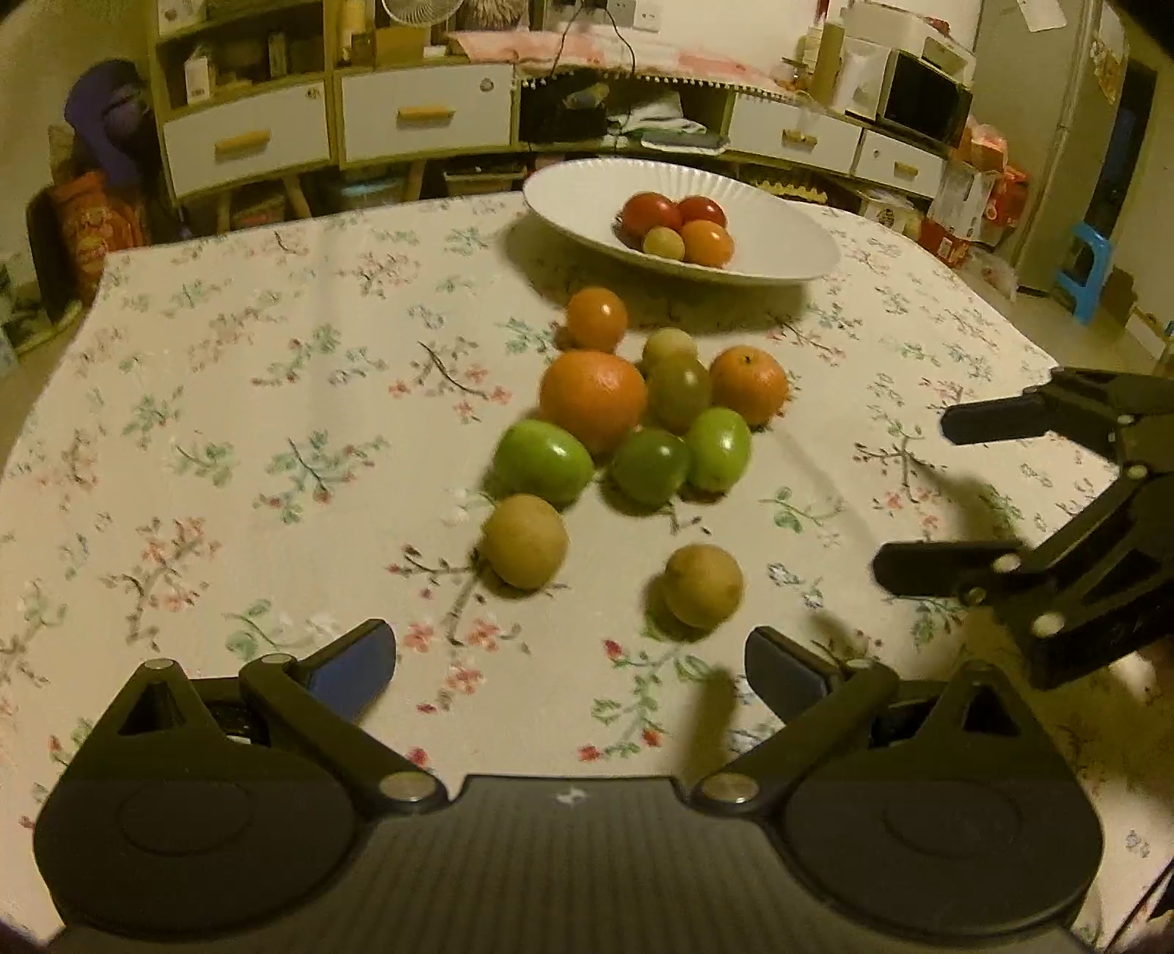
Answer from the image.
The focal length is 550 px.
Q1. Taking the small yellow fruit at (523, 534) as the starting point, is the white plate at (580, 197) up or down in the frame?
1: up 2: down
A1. 1

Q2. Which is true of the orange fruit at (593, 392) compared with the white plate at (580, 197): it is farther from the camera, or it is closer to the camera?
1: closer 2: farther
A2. 1

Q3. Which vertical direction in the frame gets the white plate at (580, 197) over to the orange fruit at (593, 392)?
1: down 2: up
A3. 1

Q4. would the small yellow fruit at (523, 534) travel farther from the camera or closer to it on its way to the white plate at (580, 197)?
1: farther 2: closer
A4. 1

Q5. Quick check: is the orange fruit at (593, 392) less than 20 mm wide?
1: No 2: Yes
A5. 1

